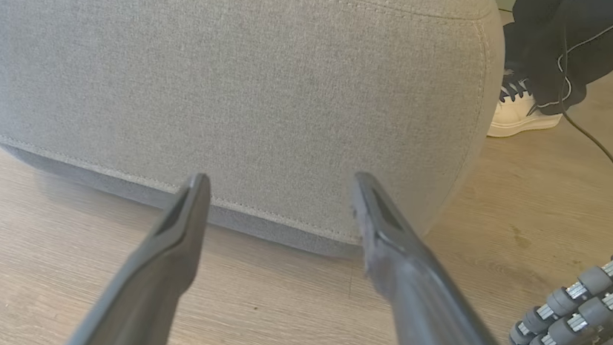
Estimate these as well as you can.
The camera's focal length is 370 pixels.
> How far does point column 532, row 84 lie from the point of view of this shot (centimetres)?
~72.5 cm
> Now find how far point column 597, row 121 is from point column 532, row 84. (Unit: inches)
~11.5 in
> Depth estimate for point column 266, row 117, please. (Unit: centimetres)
~28.8 cm
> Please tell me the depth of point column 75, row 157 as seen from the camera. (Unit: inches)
~14.8 in
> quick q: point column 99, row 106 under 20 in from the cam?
yes
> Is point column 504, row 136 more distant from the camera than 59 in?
no
